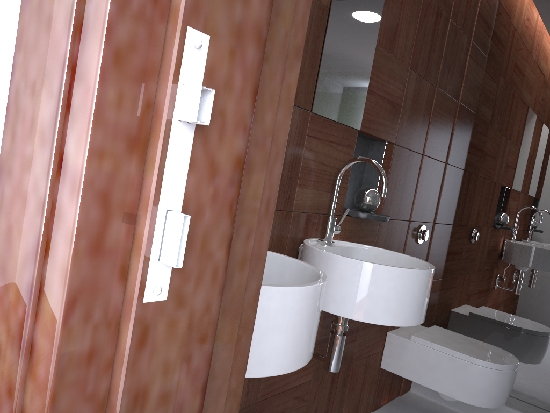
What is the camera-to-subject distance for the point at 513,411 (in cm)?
235

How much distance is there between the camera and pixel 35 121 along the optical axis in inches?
9.2

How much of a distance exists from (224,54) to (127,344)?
6.1 inches

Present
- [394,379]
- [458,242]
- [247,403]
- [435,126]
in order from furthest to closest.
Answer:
1. [458,242]
2. [394,379]
3. [435,126]
4. [247,403]

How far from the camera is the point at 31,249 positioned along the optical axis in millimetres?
229

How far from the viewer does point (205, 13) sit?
235 millimetres

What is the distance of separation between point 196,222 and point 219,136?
0.16 feet

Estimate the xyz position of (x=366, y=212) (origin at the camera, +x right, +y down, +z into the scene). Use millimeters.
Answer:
(354, 24, 1842)

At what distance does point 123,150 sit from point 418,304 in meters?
1.28

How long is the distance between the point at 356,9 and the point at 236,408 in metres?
1.49

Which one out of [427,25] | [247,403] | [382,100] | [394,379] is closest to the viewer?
[247,403]

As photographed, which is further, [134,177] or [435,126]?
[435,126]

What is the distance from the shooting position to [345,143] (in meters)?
1.69

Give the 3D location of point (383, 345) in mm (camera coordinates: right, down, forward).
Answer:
(523, 667, 2289)

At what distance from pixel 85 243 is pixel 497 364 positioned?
2.17 m

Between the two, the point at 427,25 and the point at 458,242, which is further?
the point at 458,242

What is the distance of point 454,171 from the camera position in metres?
2.59

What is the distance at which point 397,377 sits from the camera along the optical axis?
250cm

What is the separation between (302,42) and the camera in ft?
1.14

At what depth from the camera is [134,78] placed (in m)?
0.22

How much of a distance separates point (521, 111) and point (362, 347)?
1529mm

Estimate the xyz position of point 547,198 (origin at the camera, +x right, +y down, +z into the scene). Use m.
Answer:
(1.40, -0.04, 2.45)

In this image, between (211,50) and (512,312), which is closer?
(211,50)
